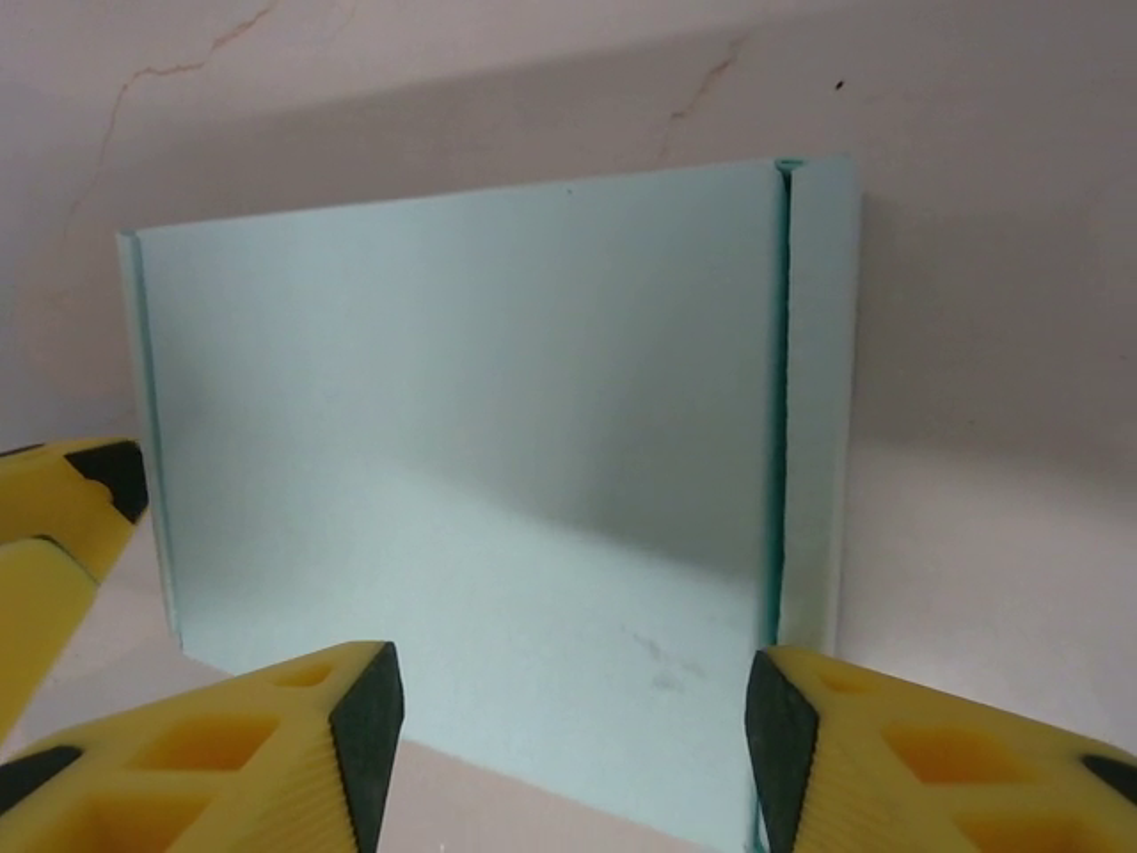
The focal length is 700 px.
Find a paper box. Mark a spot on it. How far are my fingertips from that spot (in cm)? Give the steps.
Where the fingertips would meet: at (575, 676), depth ~ 9.4 cm
Paper box: at (516, 434), depth ~ 11.7 cm
Forward = object depth - fingertip depth = 11.7 - 9.4 = 2.3 cm
Right of the fingertips ~ -1.0 cm
Down from the fingertips ~ -3.2 cm
Total distance = sqrt(forward**2 + right**2 + down**2) = sqrt(2.3**2 + (-1.0)**2 + (-3.2)**2) = 4.1 cm
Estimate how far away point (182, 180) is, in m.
0.21
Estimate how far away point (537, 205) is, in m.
0.11
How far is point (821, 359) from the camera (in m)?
0.10
